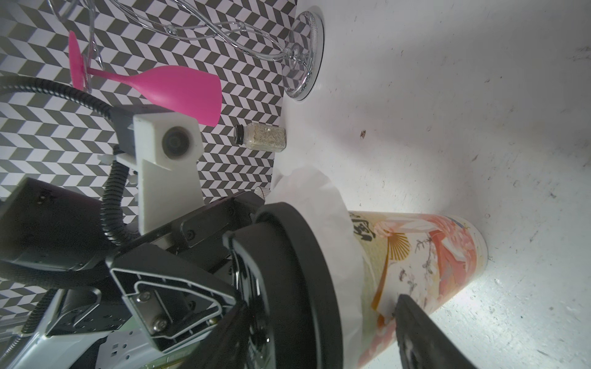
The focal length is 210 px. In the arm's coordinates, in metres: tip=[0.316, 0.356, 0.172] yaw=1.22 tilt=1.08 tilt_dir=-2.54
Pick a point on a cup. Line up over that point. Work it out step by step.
Cup: pixel (425, 252)
Spot straight below the gripper: (304, 306)
Offset right in the picture ≈ 0.022 m
Offset up in the picture ≈ 0.020 m
Picture right, in the arm's axes = (cos(yaw), sin(yaw)) = (cos(1.22), sin(1.22)) = (0.344, 0.939)
Picture up, in the arm's axes = (-sin(yaw), cos(yaw)) = (-0.939, 0.344)
Move = offset right × picture right + offset up × picture up = 0.022 × (0.344, 0.939) + 0.020 × (-0.939, 0.344) = (-0.011, 0.028) m
Target = tip + move = (0.316, 0.356) + (-0.011, 0.028) = (0.305, 0.384) m
Distance to move = √((-0.011)² + 0.028²) = 0.030 m
Lined up already (within 0.02 m)? 0.030 ≥ 0.02, so no
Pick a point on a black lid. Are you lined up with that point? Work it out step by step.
Black lid: pixel (241, 132)
Spot straight below the gripper: (304, 306)
Offset right in the picture ≈ -0.369 m
Offset up in the picture ≈ 0.193 m
Picture right, in the arm's axes = (cos(yaw), sin(yaw)) = (cos(1.22), sin(1.22)) = (0.344, 0.939)
Picture up, in the arm's axes = (-sin(yaw), cos(yaw)) = (-0.939, 0.344)
Move = offset right × picture right + offset up × picture up = -0.369 × (0.344, 0.939) + 0.193 × (-0.939, 0.344) = (-0.308, -0.280) m
Target = tip + move = (0.316, 0.356) + (-0.308, -0.280) = (0.008, 0.076) m
Distance to move = √((-0.308)² + (-0.280)²) = 0.416 m
Lined up (within 0.02 m)? 0.416 ≥ 0.02, so no
